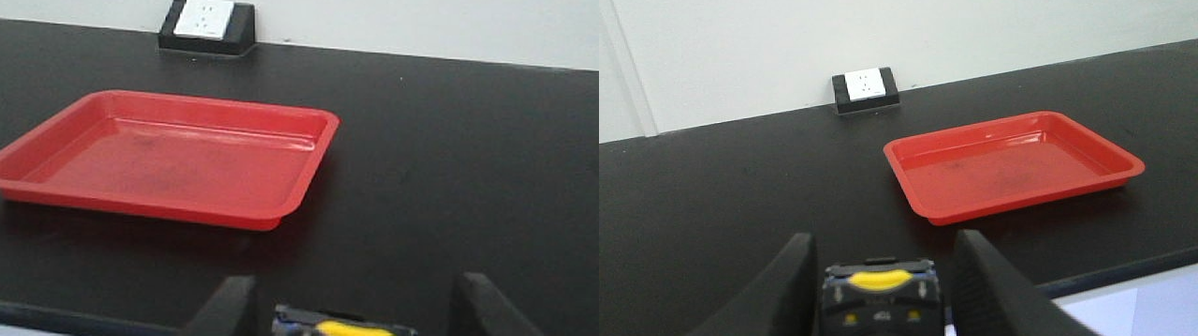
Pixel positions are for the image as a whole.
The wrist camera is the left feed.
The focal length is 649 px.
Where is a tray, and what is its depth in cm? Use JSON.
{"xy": [145, 211], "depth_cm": 63.0}
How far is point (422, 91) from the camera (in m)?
0.993
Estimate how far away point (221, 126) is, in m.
0.837
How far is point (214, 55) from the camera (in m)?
1.113
